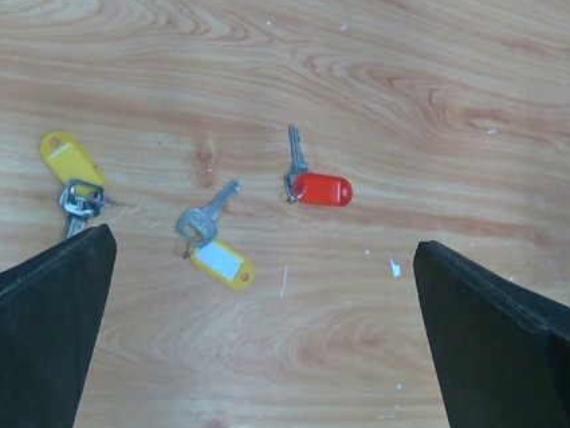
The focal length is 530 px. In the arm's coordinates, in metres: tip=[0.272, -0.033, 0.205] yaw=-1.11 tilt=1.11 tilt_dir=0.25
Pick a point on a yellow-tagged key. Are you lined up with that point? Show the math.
Yellow-tagged key: pixel (215, 258)
Where the gripper would land if lowered vertically: (141, 261)
Error right in the image ~ 0.047 m
Error up in the image ~ 0.003 m
Image right, in the arm's axes = (cos(yaw), sin(yaw)) = (cos(-1.11), sin(-1.11)) = (0.445, -0.896)
Image up, in the arm's axes = (-sin(yaw), cos(yaw)) = (0.896, 0.445)
Move = error right * image right + error up * image up = 0.047 * (0.445, -0.896) + 0.003 * (0.896, 0.445) = (0.024, -0.041) m
Goal = tip + move = (0.272, -0.033) + (0.024, -0.041) = (0.296, -0.074) m
Distance to move = sqrt(0.024**2 + (-0.041)**2) = 0.048 m
Lined up (within 0.02 m)? 0.048 >= 0.02, so no
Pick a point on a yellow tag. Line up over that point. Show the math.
Yellow tag: pixel (65, 154)
Where the gripper would land if lowered vertically: (141, 261)
Error right in the image ~ -0.051 m
Error up in the image ~ 0.061 m
Image right, in the arm's axes = (cos(yaw), sin(yaw)) = (cos(-1.11), sin(-1.11)) = (0.445, -0.896)
Image up, in the arm's axes = (-sin(yaw), cos(yaw)) = (0.896, 0.445)
Move = error right * image right + error up * image up = -0.051 * (0.445, -0.896) + 0.061 * (0.896, 0.445) = (0.032, 0.073) m
Goal = tip + move = (0.272, -0.033) + (0.032, 0.073) = (0.304, 0.040) m
Distance to move = sqrt(0.032**2 + 0.073**2) = 0.080 m
Lined up already (within 0.02 m)? 0.080 >= 0.02, so no
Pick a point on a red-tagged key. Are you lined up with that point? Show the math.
Red-tagged key: pixel (306, 187)
Where the gripper would land if lowered vertically: (141, 261)
Error right in the image ~ 0.112 m
Error up in the image ~ 0.056 m
Image right, in the arm's axes = (cos(yaw), sin(yaw)) = (cos(-1.11), sin(-1.11)) = (0.445, -0.896)
Image up, in the arm's axes = (-sin(yaw), cos(yaw)) = (0.896, 0.445)
Move = error right * image right + error up * image up = 0.112 * (0.445, -0.896) + 0.056 * (0.896, 0.445) = (0.100, -0.075) m
Goal = tip + move = (0.272, -0.033) + (0.100, -0.075) = (0.372, -0.108) m
Distance to move = sqrt(0.100**2 + (-0.075)**2) = 0.125 m
Lined up (within 0.02 m)? 0.125 >= 0.02, so no
